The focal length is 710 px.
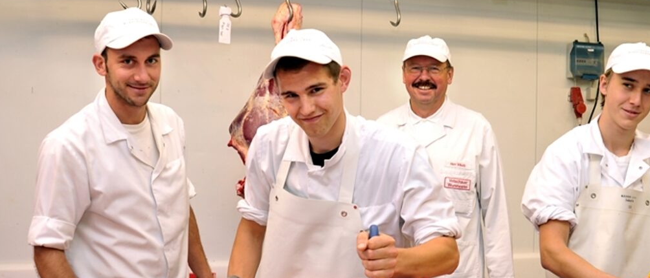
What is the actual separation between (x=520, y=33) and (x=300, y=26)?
4.98 feet

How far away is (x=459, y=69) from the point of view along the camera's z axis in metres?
4.58

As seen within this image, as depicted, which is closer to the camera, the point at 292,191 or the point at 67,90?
the point at 292,191

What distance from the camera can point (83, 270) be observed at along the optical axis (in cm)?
244

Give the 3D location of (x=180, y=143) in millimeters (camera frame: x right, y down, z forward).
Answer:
(-564, 20, 2814)

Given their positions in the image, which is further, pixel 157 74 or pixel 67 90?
pixel 67 90

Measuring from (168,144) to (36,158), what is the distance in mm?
1806

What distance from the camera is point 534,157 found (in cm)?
467

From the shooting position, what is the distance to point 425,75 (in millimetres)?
3656

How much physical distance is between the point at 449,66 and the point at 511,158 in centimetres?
122

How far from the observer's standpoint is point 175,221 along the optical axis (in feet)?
8.47

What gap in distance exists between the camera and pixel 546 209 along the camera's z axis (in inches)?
102

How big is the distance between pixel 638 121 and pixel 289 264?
1.45 m

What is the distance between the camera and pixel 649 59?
8.57ft

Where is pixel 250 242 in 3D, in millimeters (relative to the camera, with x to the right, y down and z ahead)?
(-267, 372, 2558)

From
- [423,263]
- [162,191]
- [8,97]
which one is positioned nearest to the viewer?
[423,263]

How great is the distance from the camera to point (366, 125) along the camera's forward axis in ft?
7.65

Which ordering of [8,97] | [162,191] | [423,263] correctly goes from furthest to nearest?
1. [8,97]
2. [162,191]
3. [423,263]

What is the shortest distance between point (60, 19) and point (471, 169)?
2451 mm

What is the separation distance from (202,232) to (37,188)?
78.8 inches

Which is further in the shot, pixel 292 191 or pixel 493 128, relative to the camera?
pixel 493 128

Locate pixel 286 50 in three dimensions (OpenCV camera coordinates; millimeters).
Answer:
(-109, -252, 2045)

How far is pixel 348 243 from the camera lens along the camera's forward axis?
7.41ft
